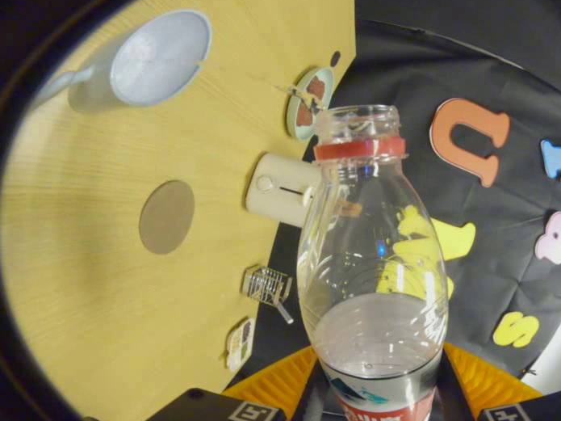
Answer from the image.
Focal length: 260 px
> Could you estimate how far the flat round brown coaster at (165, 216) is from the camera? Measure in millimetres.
The distance between the lens and the flat round brown coaster at (165, 216) is 330 mm.
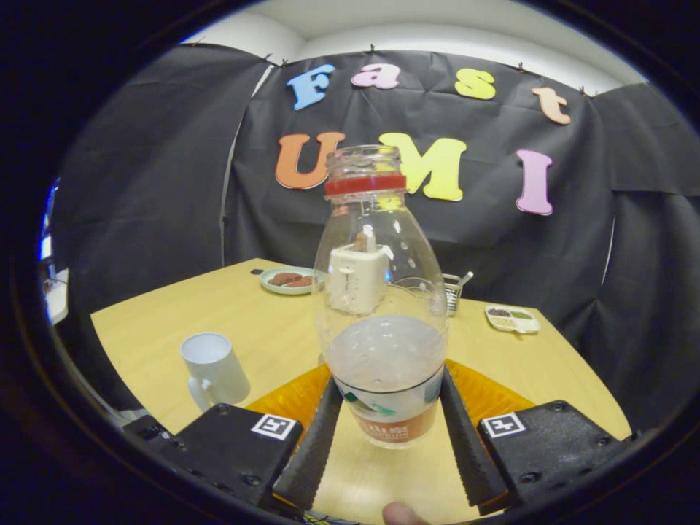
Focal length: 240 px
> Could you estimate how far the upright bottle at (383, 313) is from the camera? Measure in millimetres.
The distance between the lens and the upright bottle at (383, 313) is 89 mm.
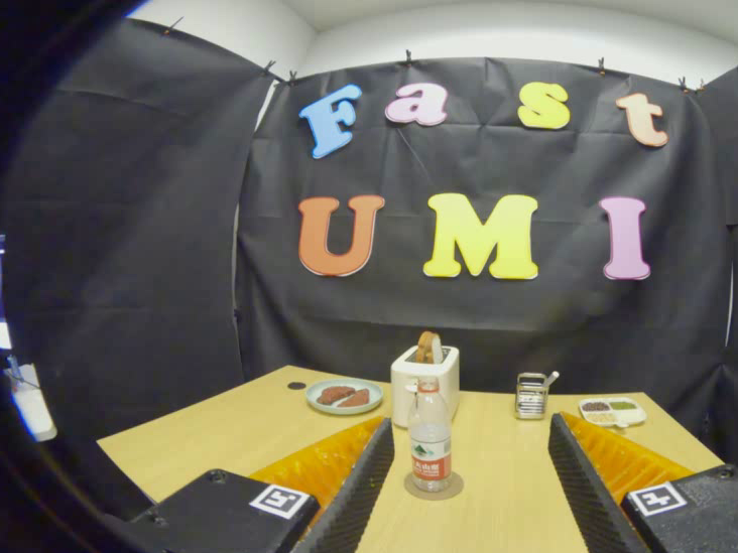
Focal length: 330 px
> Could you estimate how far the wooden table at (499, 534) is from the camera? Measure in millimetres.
The distance between the lens and the wooden table at (499, 534) is 287 mm.
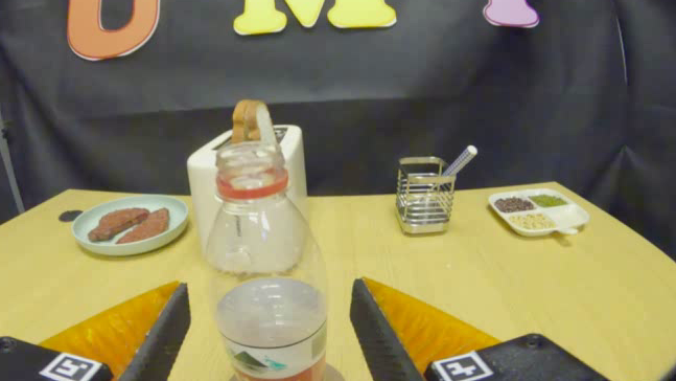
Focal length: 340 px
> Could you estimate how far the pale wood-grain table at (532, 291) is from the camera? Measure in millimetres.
The distance between the lens and the pale wood-grain table at (532, 291) is 344 mm.
